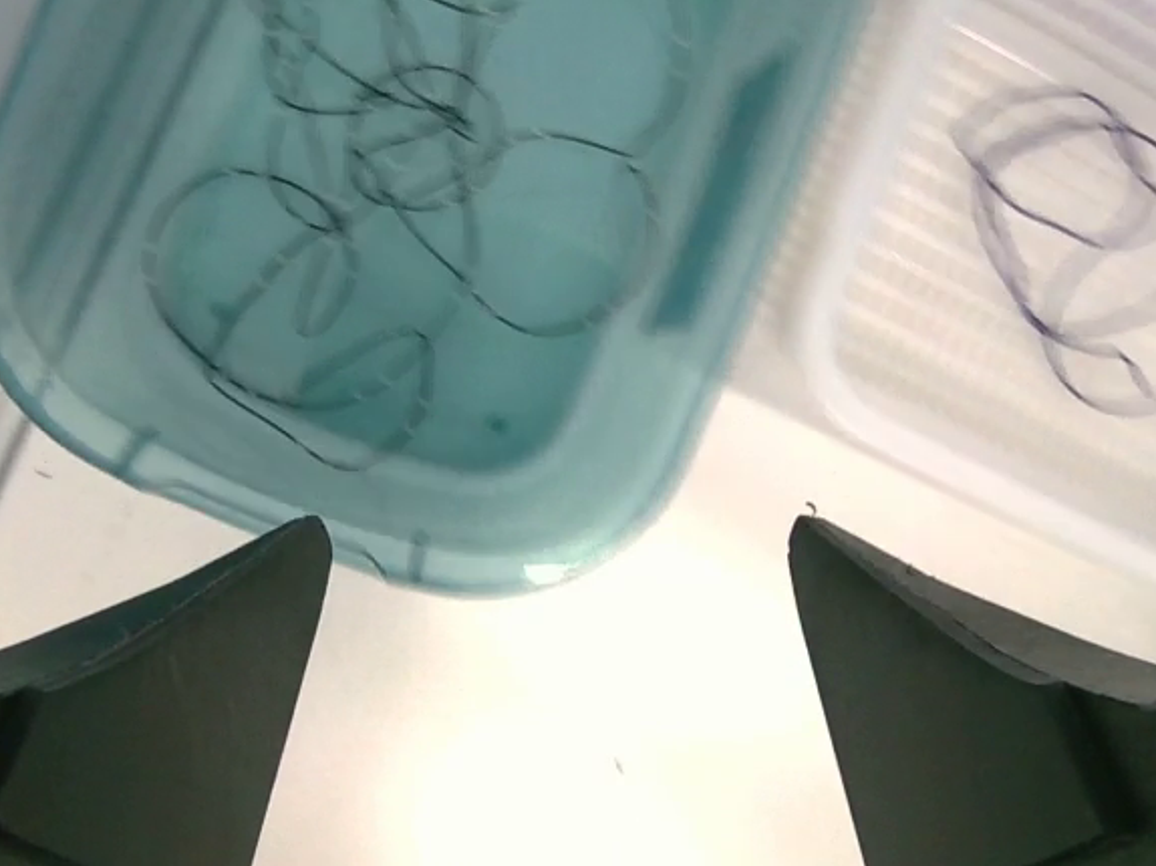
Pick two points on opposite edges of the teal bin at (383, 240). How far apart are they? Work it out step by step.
Actual size ≈ 25.5 cm
Edge pixels: (27, 39), (746, 306)
Size in pixels = √((746 − 27)² + (306 − 39)²) = 767 px
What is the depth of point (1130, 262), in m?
0.400
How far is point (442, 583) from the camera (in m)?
0.273
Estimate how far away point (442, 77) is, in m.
0.346
